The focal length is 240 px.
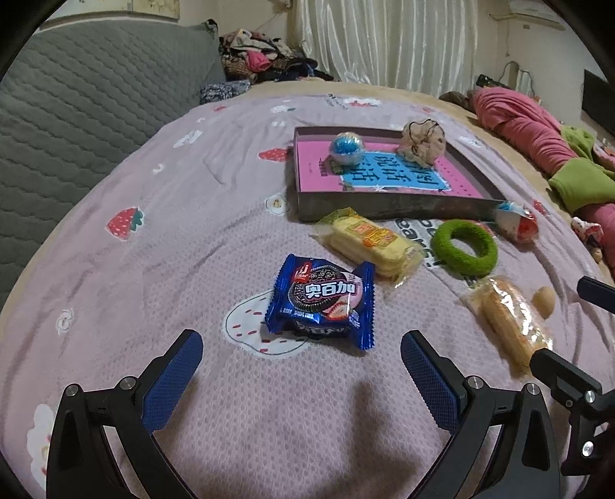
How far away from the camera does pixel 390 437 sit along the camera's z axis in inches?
4.18

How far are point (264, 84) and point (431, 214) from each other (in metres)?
1.531

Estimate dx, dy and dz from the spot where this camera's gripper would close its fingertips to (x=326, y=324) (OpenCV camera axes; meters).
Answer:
(0.015, 0.004, 0.016)

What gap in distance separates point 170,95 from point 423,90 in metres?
2.686

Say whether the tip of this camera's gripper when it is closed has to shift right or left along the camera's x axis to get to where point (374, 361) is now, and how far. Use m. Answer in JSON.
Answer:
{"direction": "right", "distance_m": 0.047}

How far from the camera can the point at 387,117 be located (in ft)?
1.711

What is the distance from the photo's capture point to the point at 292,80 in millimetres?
1373

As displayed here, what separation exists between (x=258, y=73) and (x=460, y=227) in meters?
1.754

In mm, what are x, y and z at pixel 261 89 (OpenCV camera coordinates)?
(-236, -964, 1047)

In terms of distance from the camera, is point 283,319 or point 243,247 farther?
point 243,247

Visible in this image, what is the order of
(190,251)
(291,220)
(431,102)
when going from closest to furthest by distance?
1. (190,251)
2. (291,220)
3. (431,102)

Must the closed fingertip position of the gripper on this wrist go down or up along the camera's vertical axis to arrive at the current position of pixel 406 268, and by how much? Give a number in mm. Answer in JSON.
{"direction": "up", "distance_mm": 30}

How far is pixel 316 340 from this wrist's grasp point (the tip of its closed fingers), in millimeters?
33

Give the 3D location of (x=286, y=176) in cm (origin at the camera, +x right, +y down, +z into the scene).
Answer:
(-2.5, -12.0, 31.3)

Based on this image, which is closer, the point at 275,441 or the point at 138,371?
the point at 275,441

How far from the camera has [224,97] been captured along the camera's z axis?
0.913 m

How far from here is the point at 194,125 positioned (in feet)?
1.663

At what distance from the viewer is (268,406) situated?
0.125 metres

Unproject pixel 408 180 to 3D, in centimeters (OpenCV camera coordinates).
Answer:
(15.5, -12.2, 31.1)

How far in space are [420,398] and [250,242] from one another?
0.194 m

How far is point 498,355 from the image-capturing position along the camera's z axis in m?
0.129

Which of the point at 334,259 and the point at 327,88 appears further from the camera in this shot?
the point at 327,88

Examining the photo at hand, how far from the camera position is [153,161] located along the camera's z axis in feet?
1.217

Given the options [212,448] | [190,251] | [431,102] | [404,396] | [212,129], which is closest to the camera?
[212,448]

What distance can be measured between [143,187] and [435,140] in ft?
1.607

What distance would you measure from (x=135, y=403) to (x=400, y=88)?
2982 millimetres

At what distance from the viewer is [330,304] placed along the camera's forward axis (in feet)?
0.501
